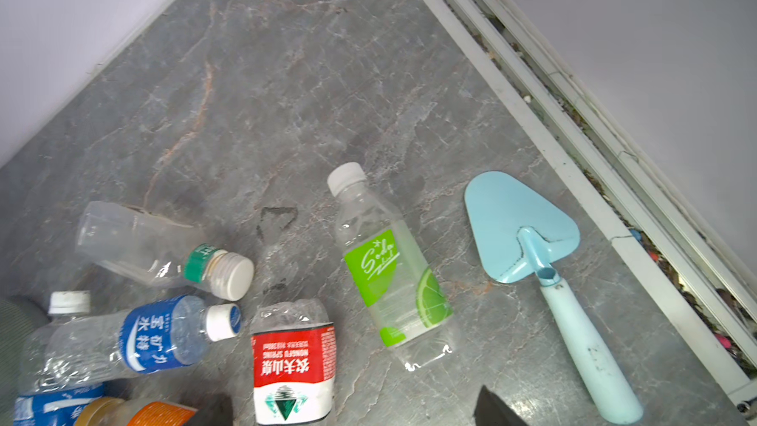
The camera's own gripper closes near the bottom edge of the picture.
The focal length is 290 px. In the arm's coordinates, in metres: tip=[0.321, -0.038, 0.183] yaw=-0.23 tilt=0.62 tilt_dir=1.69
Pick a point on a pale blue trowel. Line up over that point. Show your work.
Pale blue trowel: pixel (526, 234)
Spot straight below the gripper: (389, 337)
Gap right in the image ≈ 0.103 m
Gap up in the image ≈ 0.070 m
Image right, in the arm's axes = (cos(yaw), sin(yaw)) = (cos(-0.23), sin(-0.23)) = (0.974, -0.228)
Image up, in the arm's axes = (-sin(yaw), cos(yaw)) = (0.228, 0.974)
Move = gap right × image right + gap up × image up = 0.103 × (0.974, -0.228) + 0.070 × (0.228, 0.974) = (0.116, 0.045) m
New position = tip + move = (0.321, -0.038) + (0.116, 0.045) = (0.437, 0.007) m
Length of the move = √(0.116² + 0.045²) = 0.124 m
Lined up before moving (within 0.02 m)? 0.124 ≥ 0.02, so no
